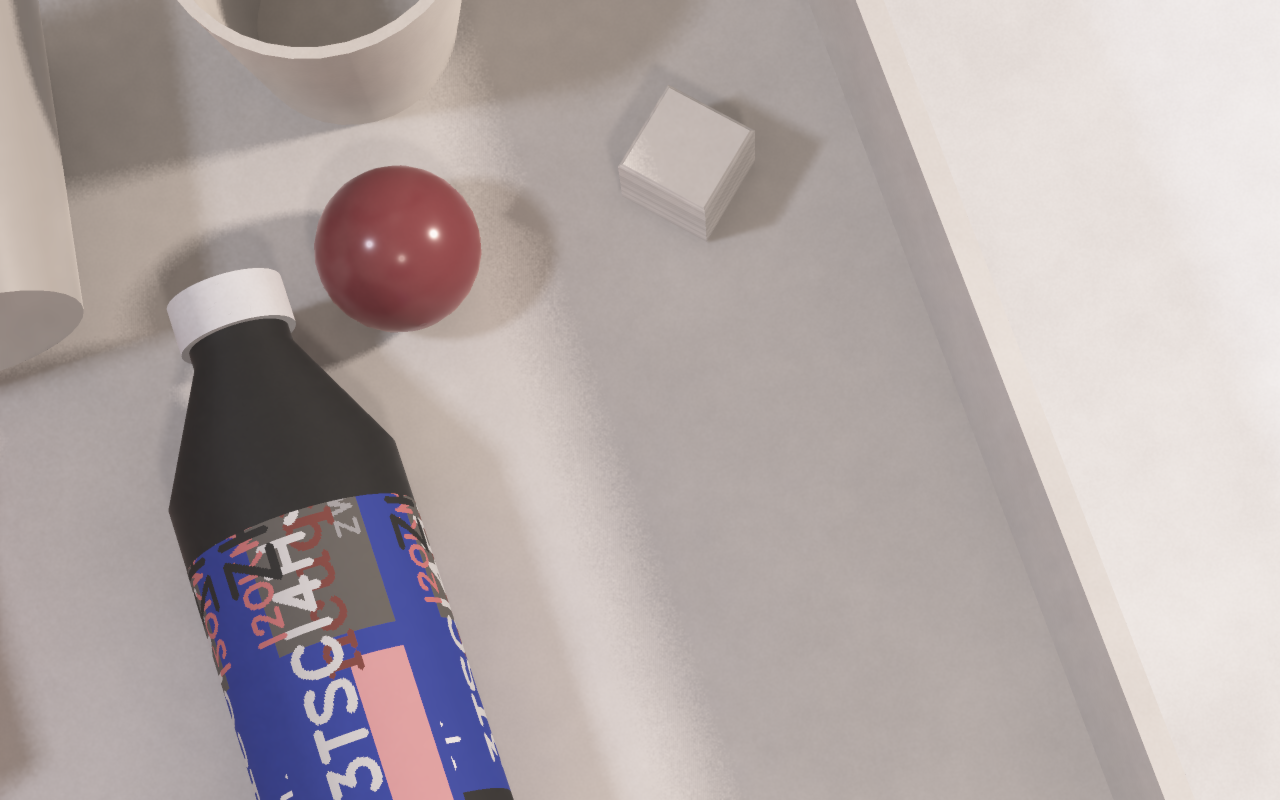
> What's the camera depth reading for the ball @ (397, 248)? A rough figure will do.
76cm.
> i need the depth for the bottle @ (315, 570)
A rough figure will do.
72cm.
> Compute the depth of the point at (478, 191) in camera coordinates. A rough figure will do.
80cm.
